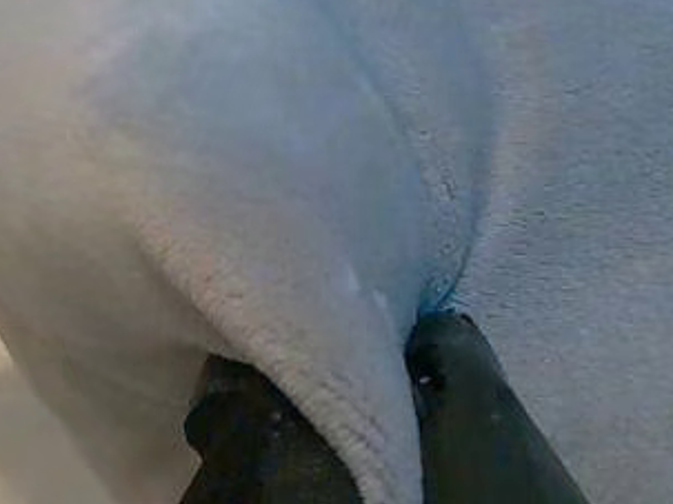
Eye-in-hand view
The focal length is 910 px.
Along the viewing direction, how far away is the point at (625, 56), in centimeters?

The depth is 11.9cm.

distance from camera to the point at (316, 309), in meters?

I'd estimate 0.071m.

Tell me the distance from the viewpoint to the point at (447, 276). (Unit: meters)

Estimated at 0.098m.

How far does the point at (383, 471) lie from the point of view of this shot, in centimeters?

Roughly 6.7cm from the viewpoint.

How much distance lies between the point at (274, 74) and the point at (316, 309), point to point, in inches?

Straight line: 1.1in.

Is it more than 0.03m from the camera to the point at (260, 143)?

Yes.

